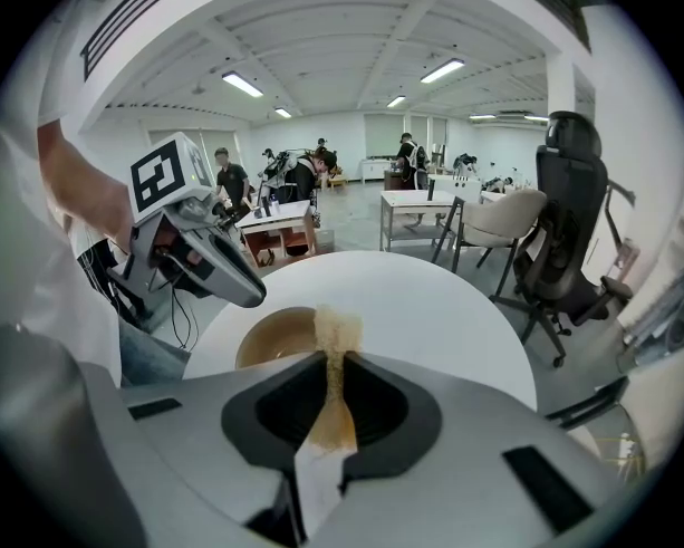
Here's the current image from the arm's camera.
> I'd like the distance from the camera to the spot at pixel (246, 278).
16.6 cm
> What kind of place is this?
A large indoor workspace or lab
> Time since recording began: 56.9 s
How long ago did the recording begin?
The recording began 56.9 seconds ago.
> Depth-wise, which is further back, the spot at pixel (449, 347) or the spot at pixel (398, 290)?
the spot at pixel (398, 290)
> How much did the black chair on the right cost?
Can't tell from the photo
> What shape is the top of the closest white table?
Round
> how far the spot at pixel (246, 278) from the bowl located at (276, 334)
8.3 cm
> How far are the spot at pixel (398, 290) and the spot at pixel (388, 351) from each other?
11.2 cm
